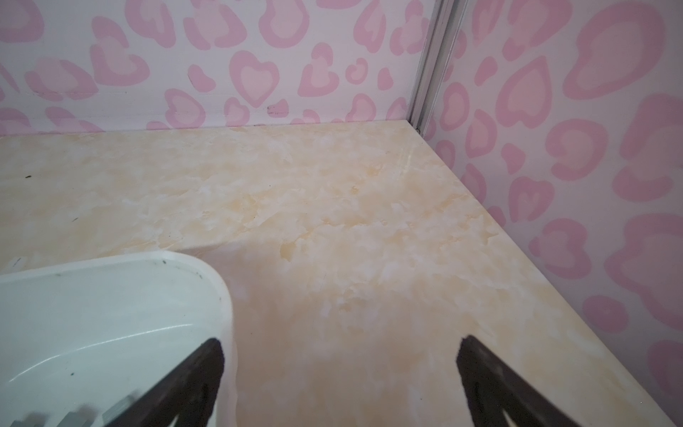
point (541, 150) depth (from camera) - 28.3 cm
camera-to-point (597, 283) distance - 24.4 cm
measured depth of point (300, 245) - 23.4 cm
